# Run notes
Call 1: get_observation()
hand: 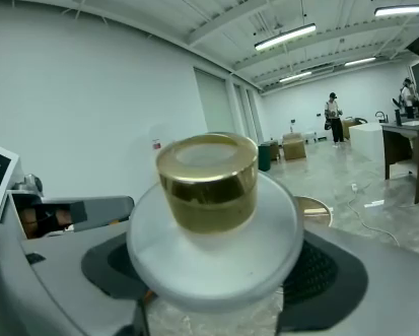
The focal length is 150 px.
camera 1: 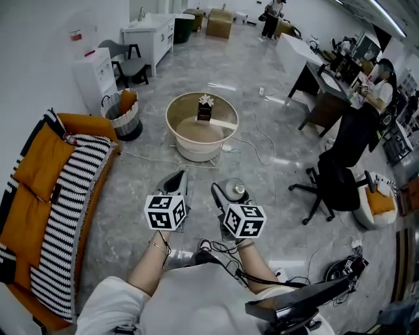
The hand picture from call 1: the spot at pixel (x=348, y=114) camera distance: 4.05m.
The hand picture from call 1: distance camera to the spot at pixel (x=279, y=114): 5.14m.
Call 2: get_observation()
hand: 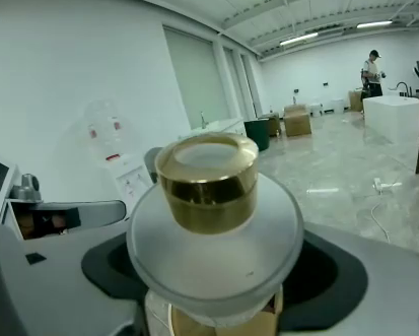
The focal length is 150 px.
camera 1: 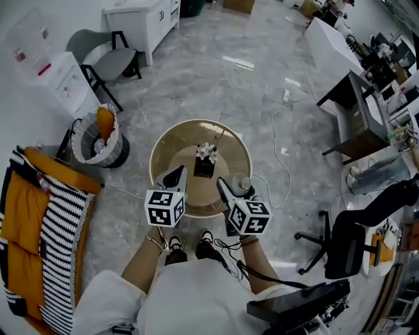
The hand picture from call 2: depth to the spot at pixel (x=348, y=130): 2.38m.
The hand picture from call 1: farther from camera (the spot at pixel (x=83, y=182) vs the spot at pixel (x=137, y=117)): The spot at pixel (x=137, y=117).
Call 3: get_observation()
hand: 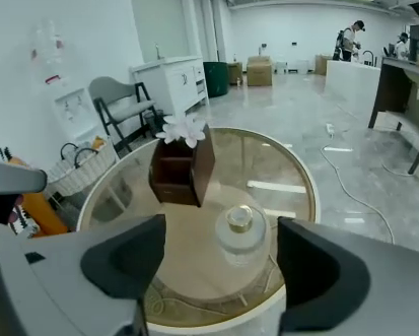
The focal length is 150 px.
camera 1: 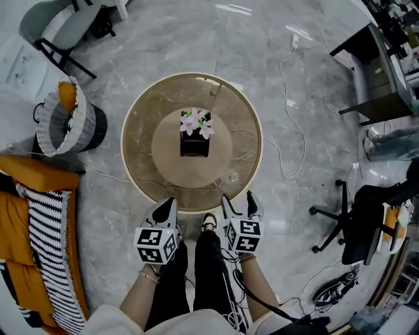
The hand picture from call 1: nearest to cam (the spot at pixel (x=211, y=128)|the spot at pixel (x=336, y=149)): The spot at pixel (x=211, y=128).
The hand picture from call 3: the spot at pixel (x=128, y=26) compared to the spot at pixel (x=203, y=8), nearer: The spot at pixel (x=128, y=26).
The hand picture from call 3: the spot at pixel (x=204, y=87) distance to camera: 2.16m.
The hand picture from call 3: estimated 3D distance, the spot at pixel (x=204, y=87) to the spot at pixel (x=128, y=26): 1.34m.
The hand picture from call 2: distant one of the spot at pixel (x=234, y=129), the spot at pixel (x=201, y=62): The spot at pixel (x=201, y=62).
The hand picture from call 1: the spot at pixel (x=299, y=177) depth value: 2.59m.
